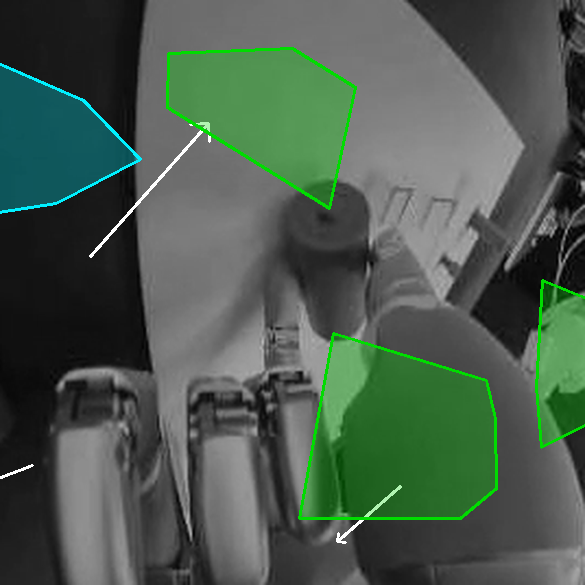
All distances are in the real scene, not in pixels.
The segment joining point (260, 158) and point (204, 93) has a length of 3 cm.
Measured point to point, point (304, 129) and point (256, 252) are 4 cm apart.
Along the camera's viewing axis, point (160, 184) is 8 cm out.
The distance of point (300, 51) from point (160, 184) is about 6 cm.
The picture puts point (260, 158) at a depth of 10 cm.
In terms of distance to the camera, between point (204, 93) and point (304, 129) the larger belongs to point (304, 129).
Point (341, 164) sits 13 cm from the camera.
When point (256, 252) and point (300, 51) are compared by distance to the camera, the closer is point (300, 51).
